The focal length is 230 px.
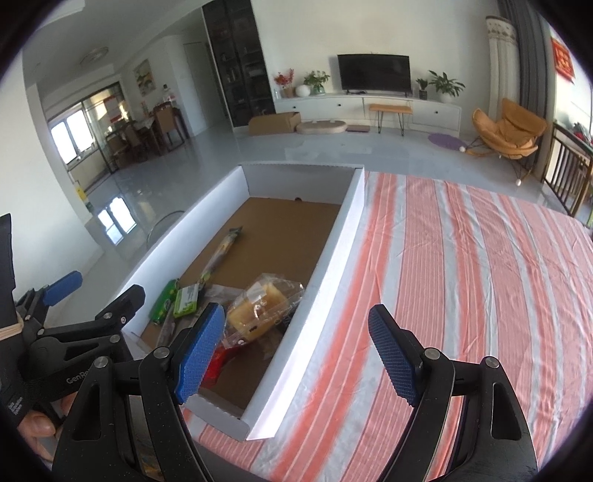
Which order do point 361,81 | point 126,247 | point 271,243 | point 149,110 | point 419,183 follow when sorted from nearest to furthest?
point 271,243 < point 419,183 < point 126,247 < point 361,81 < point 149,110

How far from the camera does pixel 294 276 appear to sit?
14.96 inches

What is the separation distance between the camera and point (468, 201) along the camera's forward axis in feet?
1.44

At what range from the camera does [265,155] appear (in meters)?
2.21

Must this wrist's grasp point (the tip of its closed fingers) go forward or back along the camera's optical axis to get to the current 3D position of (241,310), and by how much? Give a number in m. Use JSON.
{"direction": "forward", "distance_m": 0.118}

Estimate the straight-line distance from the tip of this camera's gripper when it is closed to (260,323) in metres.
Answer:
0.12

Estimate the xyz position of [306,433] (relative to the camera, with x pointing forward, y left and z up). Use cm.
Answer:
(20.3, -1.6, -22.1)

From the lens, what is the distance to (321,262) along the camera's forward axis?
0.869 feet

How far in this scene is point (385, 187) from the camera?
523 millimetres

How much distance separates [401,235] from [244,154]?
2.33 meters

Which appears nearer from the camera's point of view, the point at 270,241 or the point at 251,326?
the point at 251,326

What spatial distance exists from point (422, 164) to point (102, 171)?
200.16 inches

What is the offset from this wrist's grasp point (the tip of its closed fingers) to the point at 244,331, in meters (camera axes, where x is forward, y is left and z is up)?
(0.109, 0.055, -0.058)

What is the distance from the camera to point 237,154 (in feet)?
7.90

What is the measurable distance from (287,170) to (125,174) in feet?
14.10

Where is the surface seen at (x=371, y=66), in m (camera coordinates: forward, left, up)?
(1.923, -0.900, 2.057)

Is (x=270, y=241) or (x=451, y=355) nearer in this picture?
(x=451, y=355)

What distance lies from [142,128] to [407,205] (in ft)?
13.86

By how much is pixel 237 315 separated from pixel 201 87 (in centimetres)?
460.7

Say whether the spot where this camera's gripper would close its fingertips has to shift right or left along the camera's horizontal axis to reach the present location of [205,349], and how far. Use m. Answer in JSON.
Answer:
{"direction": "left", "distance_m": 0.039}

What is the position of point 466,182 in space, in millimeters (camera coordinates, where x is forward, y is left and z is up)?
(1338, -1327, 489)

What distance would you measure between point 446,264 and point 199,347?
0.40m

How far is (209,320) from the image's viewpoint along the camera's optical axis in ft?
0.32

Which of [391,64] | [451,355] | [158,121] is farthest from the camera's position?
[158,121]

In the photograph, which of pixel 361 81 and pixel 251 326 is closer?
pixel 251 326

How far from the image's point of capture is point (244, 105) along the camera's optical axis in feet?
9.15

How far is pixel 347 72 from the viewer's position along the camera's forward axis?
2.10 meters
